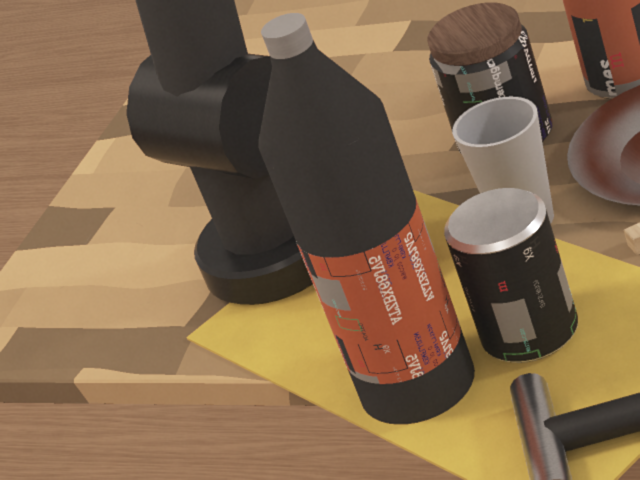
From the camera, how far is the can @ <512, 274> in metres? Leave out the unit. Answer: 1.20
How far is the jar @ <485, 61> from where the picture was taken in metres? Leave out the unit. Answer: 1.42
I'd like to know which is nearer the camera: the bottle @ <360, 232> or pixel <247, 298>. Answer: bottle @ <360, 232>
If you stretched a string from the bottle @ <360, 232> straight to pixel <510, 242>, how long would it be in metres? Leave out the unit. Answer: 0.11
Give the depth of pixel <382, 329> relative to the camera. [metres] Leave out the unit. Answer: 1.18
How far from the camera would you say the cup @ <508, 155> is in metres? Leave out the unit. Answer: 1.32
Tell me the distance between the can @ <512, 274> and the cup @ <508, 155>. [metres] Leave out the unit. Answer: 0.15
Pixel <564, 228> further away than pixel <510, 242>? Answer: Yes
